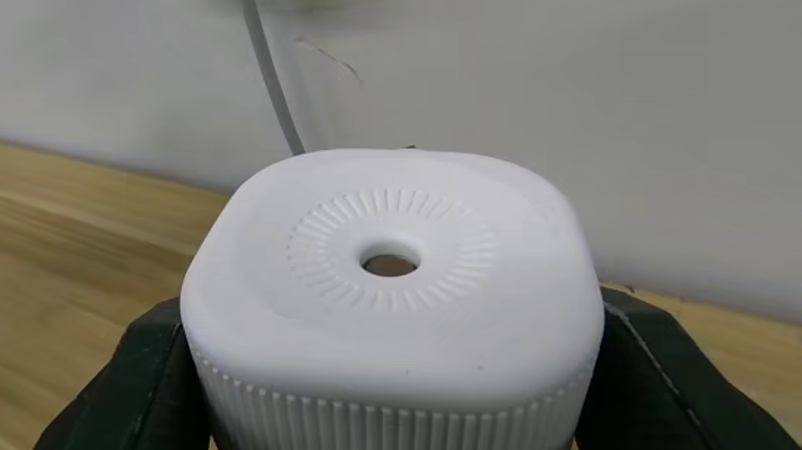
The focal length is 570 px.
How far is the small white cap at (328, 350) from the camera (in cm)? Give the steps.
Actual size ≈ 4.8 cm
Endpoints: (188, 337), (588, 376)
Apparent size = sqrt((588 - 188)^2 + (376 - 337)^2) = 402 px
Depth = focal length * actual size / apparent size = 570 * 4.8 / 402 = 6.8 cm
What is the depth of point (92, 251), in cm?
37.8
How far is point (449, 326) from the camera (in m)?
0.07
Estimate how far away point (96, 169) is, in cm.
45.0
